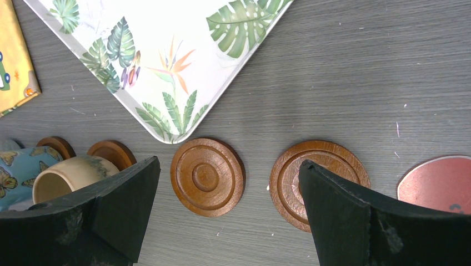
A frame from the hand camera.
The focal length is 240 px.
Q: Which way should the end effector shift to line up with the pearly blue cup seen at x=25, y=162, left or right? Tell me briefly.
A: Left, as far as I can tell.
Q: The tan cup seen at x=85, y=169 - right of the hand or not?
A: No.
Q: What is the depth gap between the gripper fingertips and the ringed wooden coaster seen at x=206, y=169, along the approach direction only, in cm? Tell me briefly.
A: The ringed wooden coaster seen at x=206, y=169 is 9.1 cm ahead.
Q: Looking down the gripper's axis, how far ahead of the tips is the tan cup seen at x=85, y=169, in cm? Tell me briefly.
A: It's 8.7 cm.
Q: How far in the gripper's pointing direction does the pearly blue cup seen at x=25, y=162 lie beyond the fingertips, in cm? Tell me briefly.
A: About 12.5 cm, forward only.
Q: Does reaching the ringed wooden coaster seen at x=206, y=169 mean moving the hand left or right? Tell me briefly.
A: Left!
